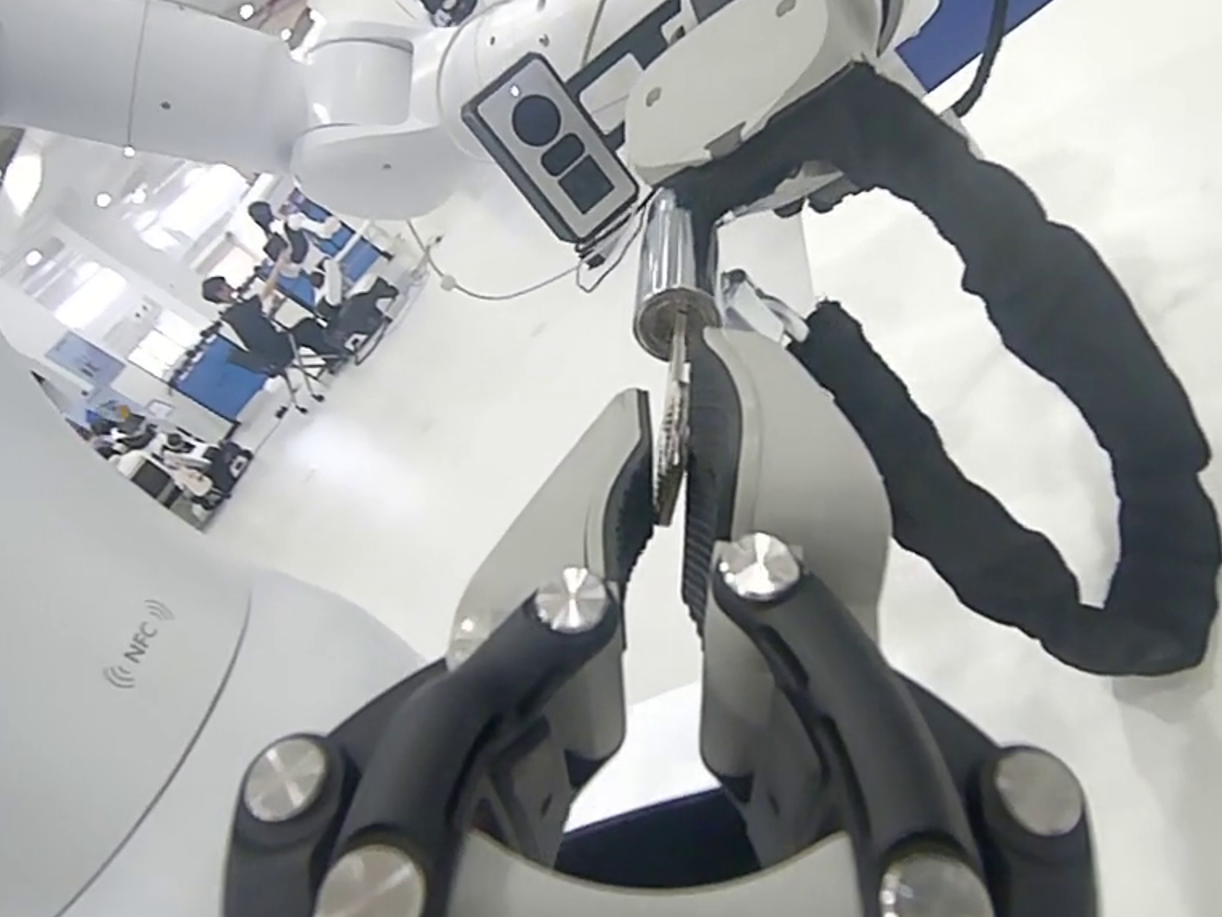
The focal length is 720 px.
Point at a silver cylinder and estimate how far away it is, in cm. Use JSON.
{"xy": [680, 263], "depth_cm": 15.5}
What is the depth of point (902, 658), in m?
0.352
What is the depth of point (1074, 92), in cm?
51.2
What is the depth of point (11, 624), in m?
0.273
